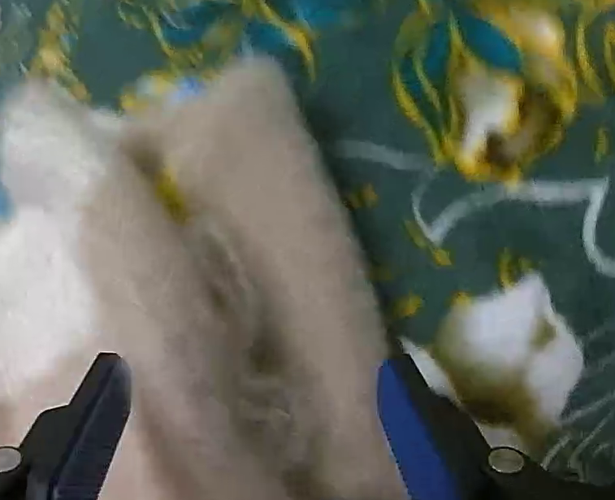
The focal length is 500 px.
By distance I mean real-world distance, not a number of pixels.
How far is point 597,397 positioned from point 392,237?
85 millimetres

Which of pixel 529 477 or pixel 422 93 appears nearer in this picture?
pixel 529 477

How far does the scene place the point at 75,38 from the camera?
0.919 ft

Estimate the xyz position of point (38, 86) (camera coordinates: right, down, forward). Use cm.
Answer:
(-18.7, -11.5, 30.1)

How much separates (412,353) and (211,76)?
147 mm

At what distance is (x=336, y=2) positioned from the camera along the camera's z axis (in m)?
0.182

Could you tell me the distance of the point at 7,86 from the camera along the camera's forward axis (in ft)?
1.086

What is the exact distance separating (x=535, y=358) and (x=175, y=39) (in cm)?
21.3

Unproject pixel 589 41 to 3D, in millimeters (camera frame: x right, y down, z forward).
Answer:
(93, -64, 132)

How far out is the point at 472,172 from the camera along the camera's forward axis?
152 millimetres

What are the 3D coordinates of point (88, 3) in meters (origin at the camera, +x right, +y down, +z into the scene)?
(-0.142, -0.163, 0.278)

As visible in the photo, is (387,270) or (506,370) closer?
(506,370)

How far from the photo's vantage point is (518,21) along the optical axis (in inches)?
5.71

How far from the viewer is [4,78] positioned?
1.100 ft

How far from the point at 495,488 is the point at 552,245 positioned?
0.088 metres

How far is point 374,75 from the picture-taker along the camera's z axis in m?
0.172

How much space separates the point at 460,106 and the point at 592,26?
0.181ft

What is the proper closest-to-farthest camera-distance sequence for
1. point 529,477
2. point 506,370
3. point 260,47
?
point 529,477 < point 506,370 < point 260,47

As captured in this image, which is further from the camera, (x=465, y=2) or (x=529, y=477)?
(x=465, y=2)

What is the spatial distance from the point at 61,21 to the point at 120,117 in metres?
0.124

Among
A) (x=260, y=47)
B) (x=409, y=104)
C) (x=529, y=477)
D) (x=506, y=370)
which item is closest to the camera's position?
(x=529, y=477)

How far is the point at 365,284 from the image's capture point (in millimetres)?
154

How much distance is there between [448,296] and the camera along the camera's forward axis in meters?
0.154
